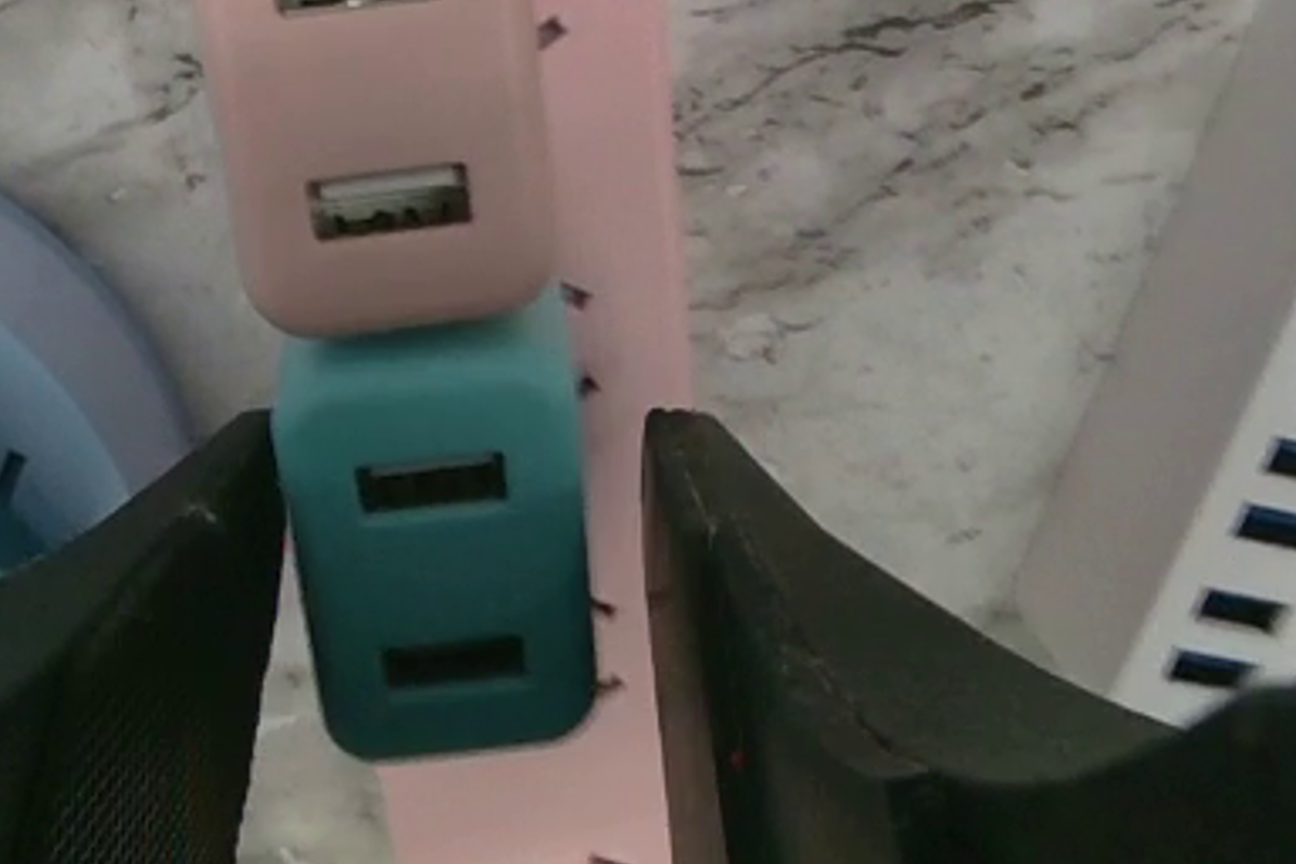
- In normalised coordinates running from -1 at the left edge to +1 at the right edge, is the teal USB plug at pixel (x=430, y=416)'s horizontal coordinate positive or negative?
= negative
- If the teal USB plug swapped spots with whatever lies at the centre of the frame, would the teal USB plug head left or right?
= right
